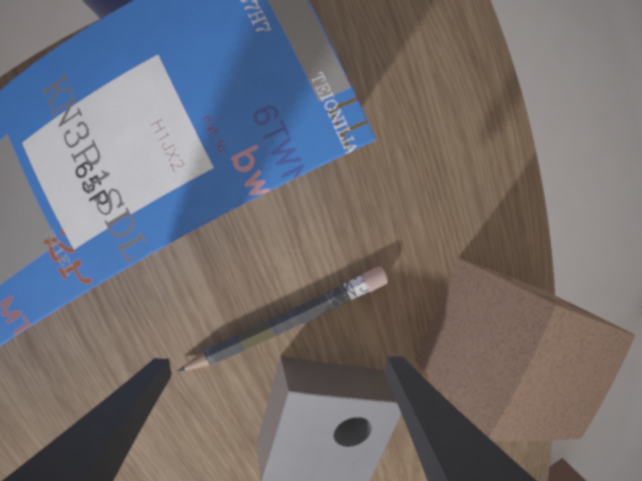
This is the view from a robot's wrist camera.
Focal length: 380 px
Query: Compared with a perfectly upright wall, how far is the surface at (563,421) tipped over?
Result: ~90 degrees
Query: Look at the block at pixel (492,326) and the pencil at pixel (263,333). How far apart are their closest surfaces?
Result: ~0.038 meters
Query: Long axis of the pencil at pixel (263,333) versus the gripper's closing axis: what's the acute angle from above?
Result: ~23 degrees
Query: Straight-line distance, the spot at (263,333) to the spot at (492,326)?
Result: ~0.104 meters
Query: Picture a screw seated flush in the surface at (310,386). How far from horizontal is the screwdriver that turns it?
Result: ~0 degrees
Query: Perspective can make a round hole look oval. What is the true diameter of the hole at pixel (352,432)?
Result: ~0.019 meters
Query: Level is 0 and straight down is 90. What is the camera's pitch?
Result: ~73 degrees
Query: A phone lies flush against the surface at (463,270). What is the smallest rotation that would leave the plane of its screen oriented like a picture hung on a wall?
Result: ~0 degrees
